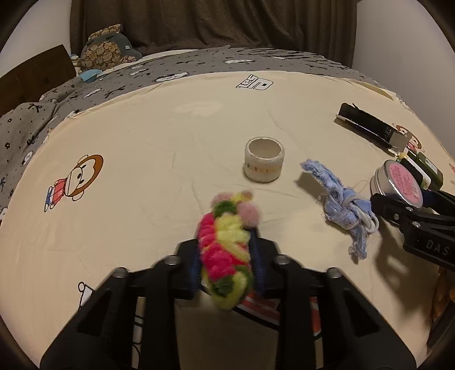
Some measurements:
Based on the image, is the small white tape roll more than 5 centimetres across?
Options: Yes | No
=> No
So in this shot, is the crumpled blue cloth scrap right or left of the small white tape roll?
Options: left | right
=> right
